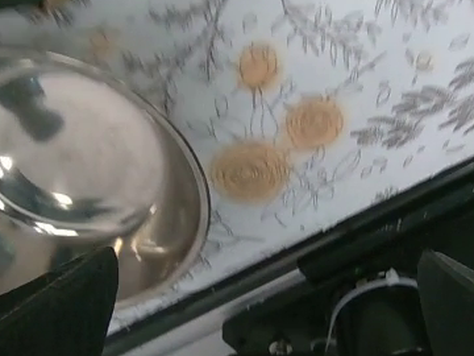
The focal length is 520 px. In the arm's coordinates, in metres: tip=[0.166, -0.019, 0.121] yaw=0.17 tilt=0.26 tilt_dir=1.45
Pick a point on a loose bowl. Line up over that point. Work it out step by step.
Loose bowl: at (20, 176)
Going straight down, the gripper lands at: (252, 100)
Gap right in the image ≈ -0.115 m
Gap up in the image ≈ -0.037 m
Image right, in the arm's axes = (cos(yaw), sin(yaw)) = (cos(0.17), sin(0.17)) = (0.986, 0.169)
Image up, in the arm's axes = (-sin(yaw), cos(yaw)) = (-0.169, 0.986)
Move = gap right × image right + gap up × image up = -0.115 × (0.986, 0.169) + (-0.037) × (-0.169, 0.986) = (-0.107, -0.056) m
Target = tip + move = (0.166, -0.019) + (-0.107, -0.056) = (0.059, -0.075) m
Distance to move = √((-0.107)² + (-0.056)²) = 0.121 m
Lined up before moving (within 0.02 m)? 0.121 ≥ 0.02, so no
